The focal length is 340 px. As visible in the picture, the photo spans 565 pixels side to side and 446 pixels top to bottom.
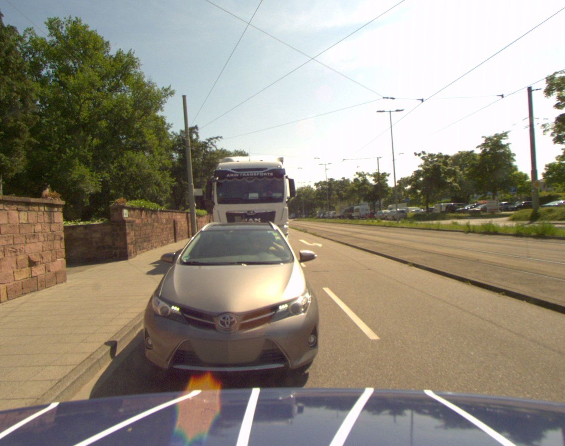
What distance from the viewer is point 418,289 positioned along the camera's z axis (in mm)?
7627

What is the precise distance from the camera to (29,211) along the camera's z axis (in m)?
6.58

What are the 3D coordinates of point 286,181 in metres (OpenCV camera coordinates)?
(0.07, -1.37, 11.10)

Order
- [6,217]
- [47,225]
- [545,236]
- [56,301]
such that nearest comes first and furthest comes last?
[6,217], [56,301], [47,225], [545,236]

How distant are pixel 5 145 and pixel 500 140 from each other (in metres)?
46.0

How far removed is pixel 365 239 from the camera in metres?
20.0

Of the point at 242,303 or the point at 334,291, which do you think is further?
the point at 334,291

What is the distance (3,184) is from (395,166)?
27.5 meters

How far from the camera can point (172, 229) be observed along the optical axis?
19.3 meters

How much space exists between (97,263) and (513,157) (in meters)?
44.5

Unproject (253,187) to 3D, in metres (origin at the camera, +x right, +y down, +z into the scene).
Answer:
(-1.17, -1.35, 12.66)

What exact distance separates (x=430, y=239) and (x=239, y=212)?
453 inches

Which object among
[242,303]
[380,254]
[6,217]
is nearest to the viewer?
[242,303]

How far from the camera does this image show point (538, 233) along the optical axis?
46.7 ft

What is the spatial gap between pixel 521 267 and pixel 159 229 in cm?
1460

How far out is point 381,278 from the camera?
29.2 feet

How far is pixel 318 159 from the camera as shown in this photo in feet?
83.8

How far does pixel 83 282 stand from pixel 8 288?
107 inches

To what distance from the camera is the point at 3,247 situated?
228 inches

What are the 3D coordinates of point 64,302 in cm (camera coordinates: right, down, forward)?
(-433, 157, 630)

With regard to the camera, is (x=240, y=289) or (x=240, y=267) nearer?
(x=240, y=289)

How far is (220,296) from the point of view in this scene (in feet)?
10.7

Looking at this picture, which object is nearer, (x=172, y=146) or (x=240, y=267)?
(x=240, y=267)
